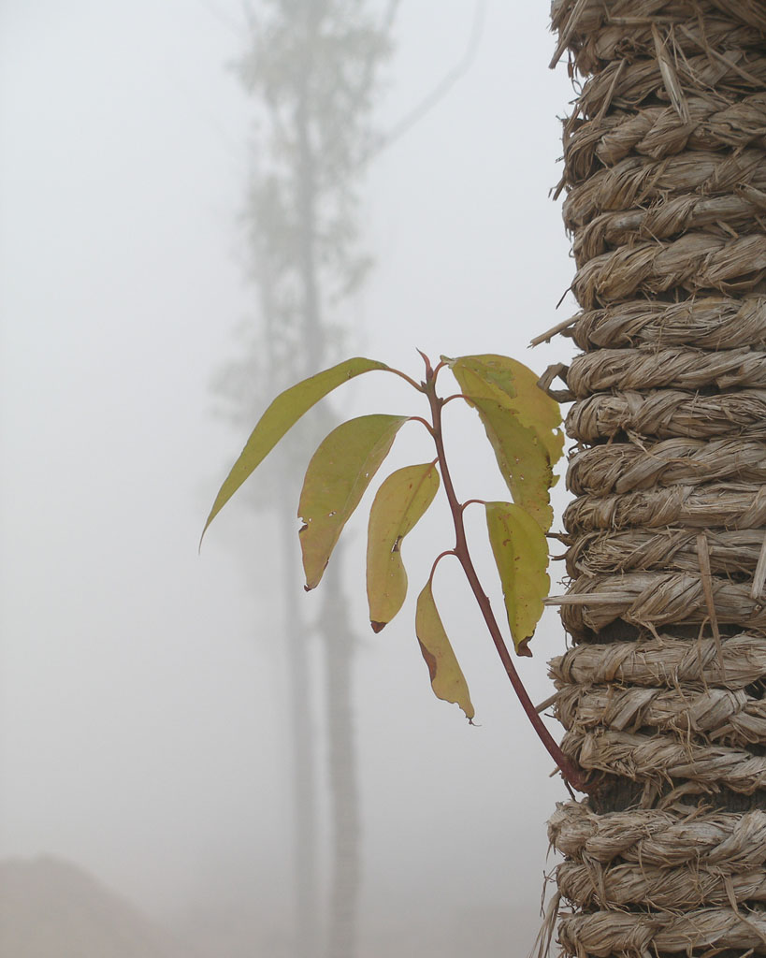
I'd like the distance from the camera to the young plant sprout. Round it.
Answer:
Around 61 cm.
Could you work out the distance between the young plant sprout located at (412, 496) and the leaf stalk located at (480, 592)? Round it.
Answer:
Around 5 cm.
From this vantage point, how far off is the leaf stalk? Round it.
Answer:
Around 59 cm.
